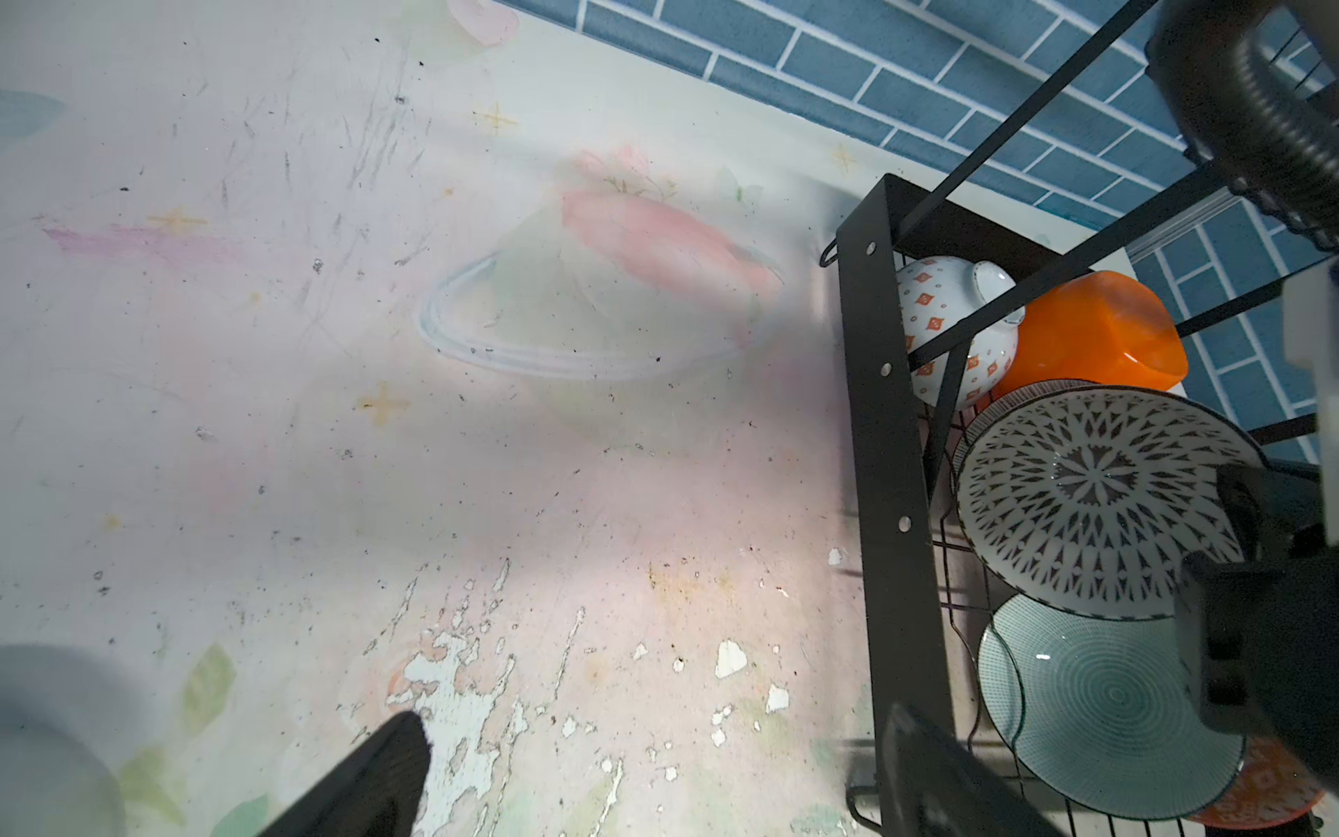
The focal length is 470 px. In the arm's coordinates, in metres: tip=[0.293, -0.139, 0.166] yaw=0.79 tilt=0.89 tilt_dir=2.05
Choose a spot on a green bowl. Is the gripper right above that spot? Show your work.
Green bowl: at (1109, 696)
Where the gripper would land: (534, 684)
Gap right in the picture ≈ 0.336 m
Gap up in the picture ≈ -0.012 m
Picture right, in the arm's axes = (cos(yaw), sin(yaw)) = (cos(0.79), sin(0.79)) = (0.704, 0.710)
Picture up, in the arm's axes = (-sin(yaw), cos(yaw)) = (-0.710, 0.704)
Move = gap right · picture right + gap up · picture up = 0.336 · (0.704, 0.710) + (-0.012) · (-0.710, 0.704) = (0.245, 0.230) m
Target = tip + move = (0.293, -0.139) + (0.245, 0.230) = (0.538, 0.091) m
Length of the move = √(0.245² + 0.230²) = 0.336 m
Lined up (within 0.02 m)? 0.336 ≥ 0.02, so no
